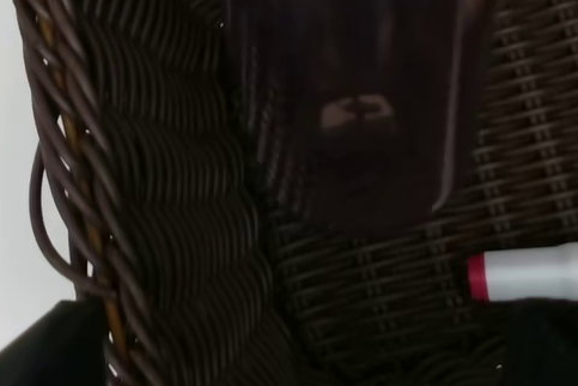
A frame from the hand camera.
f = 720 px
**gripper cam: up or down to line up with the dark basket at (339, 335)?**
Down.

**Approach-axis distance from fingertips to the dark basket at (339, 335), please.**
~93 mm.

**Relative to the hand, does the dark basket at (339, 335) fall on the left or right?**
Right.

